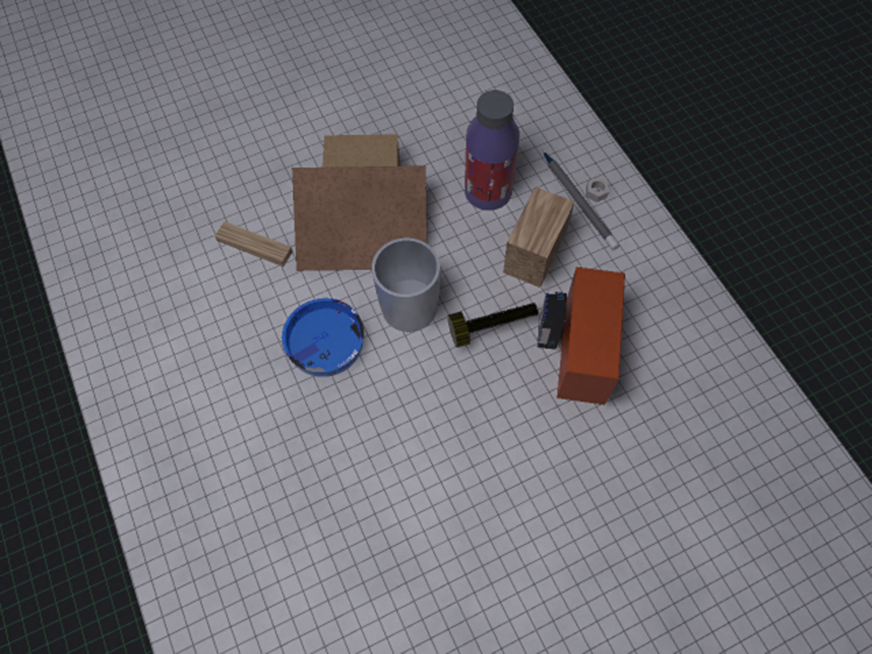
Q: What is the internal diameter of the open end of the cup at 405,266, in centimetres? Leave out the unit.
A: 4.9
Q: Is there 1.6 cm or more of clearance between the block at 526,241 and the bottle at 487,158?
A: Yes.
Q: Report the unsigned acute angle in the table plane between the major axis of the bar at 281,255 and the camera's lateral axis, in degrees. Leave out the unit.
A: 24
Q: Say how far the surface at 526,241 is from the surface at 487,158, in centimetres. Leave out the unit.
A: 7.9
